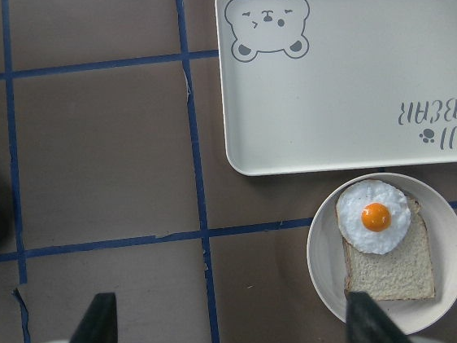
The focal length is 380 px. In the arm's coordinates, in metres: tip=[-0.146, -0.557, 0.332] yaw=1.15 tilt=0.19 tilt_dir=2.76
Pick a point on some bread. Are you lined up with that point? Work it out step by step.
Bread: at (400, 274)
Where the gripper would land: (211, 232)
Error right in the image ≈ 0.234 m
Error up in the image ≈ -0.054 m
Image right, in the arm's axes = (cos(yaw), sin(yaw)) = (cos(1.15), sin(1.15)) = (0.408, 0.913)
Image up, in the arm's axes = (-sin(yaw), cos(yaw)) = (-0.913, 0.408)
Move = error right * image right + error up * image up = 0.234 * (0.408, 0.913) + (-0.054) * (-0.913, 0.408) = (0.145, 0.192) m
Goal = tip + move = (-0.146, -0.557) + (0.145, 0.192) = (-0.001, -0.365) m
Distance to move = sqrt(0.145^2 + 0.192^2) = 0.241 m
Lined up (within 0.02 m)? 0.241 >= 0.02, so no
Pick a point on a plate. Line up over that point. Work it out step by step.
Plate: at (412, 315)
Where the gripper would land: (211, 232)
Error right in the image ≈ 0.251 m
Error up in the image ≈ -0.105 m
Image right, in the arm's axes = (cos(yaw), sin(yaw)) = (cos(1.15), sin(1.15)) = (0.408, 0.913)
Image up, in the arm's axes = (-sin(yaw), cos(yaw)) = (-0.913, 0.408)
Move = error right * image right + error up * image up = 0.251 * (0.408, 0.913) + (-0.105) * (-0.913, 0.408) = (0.198, 0.186) m
Goal = tip + move = (-0.146, -0.557) + (0.198, 0.186) = (0.052, -0.371) m
Distance to move = sqrt(0.198^2 + 0.186^2) = 0.272 m
Lined up before the move (within 0.02 m)? 0.272 >= 0.02, so no
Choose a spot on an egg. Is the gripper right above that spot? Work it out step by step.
Egg: at (372, 212)
Where the gripper would land: (211, 232)
Error right in the image ≈ 0.196 m
Error up in the image ≈ 0.025 m
Image right, in the arm's axes = (cos(yaw), sin(yaw)) = (cos(1.15), sin(1.15)) = (0.408, 0.913)
Image up, in the arm's axes = (-sin(yaw), cos(yaw)) = (-0.913, 0.408)
Move = error right * image right + error up * image up = 0.196 * (0.408, 0.913) + 0.025 * (-0.913, 0.408) = (0.057, 0.189) m
Goal = tip + move = (-0.146, -0.557) + (0.057, 0.189) = (-0.089, -0.368) m
Distance to move = sqrt(0.057^2 + 0.189^2) = 0.197 m
Lined up (within 0.02 m)? 0.197 >= 0.02, so no
